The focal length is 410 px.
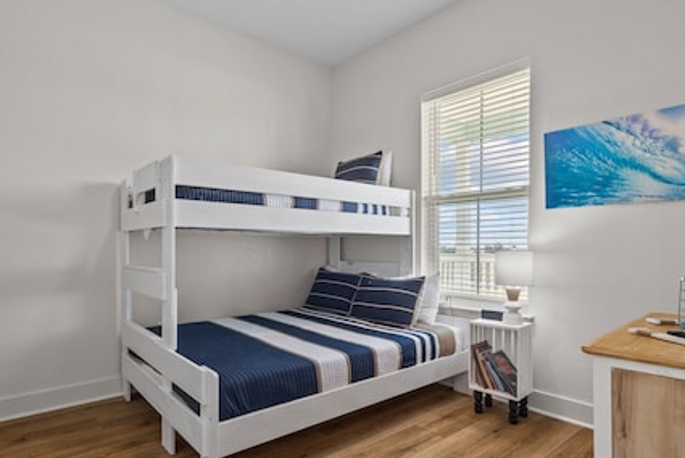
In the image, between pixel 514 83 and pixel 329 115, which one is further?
pixel 329 115

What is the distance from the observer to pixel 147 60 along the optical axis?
113 inches

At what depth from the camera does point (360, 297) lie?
302 centimetres

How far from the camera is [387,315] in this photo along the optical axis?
9.18 feet

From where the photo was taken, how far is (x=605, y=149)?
7.82ft

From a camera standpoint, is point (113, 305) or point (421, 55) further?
point (421, 55)

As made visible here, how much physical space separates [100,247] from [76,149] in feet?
2.12

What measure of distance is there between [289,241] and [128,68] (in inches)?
70.7

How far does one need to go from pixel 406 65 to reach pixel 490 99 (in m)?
0.81

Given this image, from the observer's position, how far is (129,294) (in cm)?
259

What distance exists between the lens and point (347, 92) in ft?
13.0

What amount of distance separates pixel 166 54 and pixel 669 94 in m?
3.06

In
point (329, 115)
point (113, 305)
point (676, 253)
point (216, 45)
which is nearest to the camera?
point (676, 253)

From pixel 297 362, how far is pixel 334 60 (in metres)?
2.99

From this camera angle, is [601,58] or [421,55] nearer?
[601,58]

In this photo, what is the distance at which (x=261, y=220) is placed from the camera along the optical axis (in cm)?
223

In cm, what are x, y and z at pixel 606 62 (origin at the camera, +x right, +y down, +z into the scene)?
(142, -90, 242)

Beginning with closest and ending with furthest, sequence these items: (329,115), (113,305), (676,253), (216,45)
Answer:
(676,253) < (113,305) < (216,45) < (329,115)

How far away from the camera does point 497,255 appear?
2.51 metres

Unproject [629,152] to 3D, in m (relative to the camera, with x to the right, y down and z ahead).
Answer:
(1.48, -0.39, 2.31)

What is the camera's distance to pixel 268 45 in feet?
11.8

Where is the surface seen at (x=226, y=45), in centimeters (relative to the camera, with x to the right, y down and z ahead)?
(-95, -146, 332)

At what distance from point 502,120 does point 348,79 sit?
1606 mm
